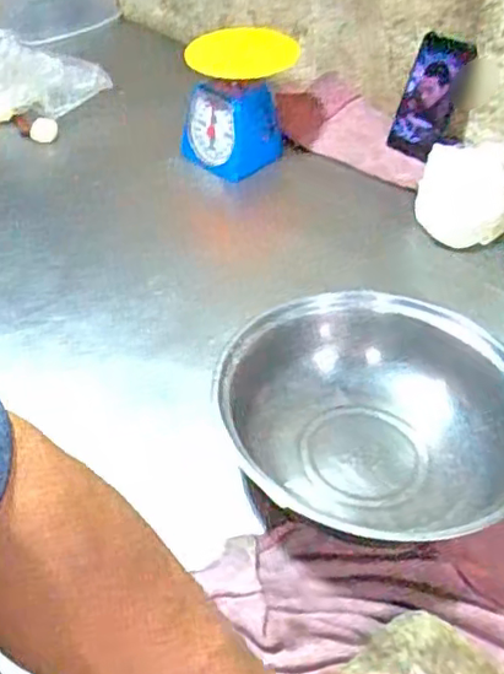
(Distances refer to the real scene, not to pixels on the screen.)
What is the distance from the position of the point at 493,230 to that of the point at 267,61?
0.375 meters

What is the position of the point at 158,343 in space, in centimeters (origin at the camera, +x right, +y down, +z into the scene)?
(-11.2, 0.6, 84.5)

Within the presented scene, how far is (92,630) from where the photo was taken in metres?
0.338

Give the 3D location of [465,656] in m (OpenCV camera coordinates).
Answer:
(0.151, 0.230, 0.566)

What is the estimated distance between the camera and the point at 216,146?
1066mm

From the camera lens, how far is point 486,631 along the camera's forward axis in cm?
58.7

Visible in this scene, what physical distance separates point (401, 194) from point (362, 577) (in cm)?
59.1

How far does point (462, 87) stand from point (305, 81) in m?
0.283

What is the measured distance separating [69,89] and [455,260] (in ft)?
2.225

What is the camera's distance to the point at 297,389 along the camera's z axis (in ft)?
2.460

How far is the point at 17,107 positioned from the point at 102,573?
1026 millimetres

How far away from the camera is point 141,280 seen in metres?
0.920

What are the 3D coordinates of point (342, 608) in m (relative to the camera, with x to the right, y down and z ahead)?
(0.068, 0.213, 0.600)

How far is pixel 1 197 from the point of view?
1.076 metres

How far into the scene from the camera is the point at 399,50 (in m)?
1.068

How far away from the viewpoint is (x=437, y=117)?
3.467 ft

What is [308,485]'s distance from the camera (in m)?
0.705

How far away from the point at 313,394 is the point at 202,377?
117 mm
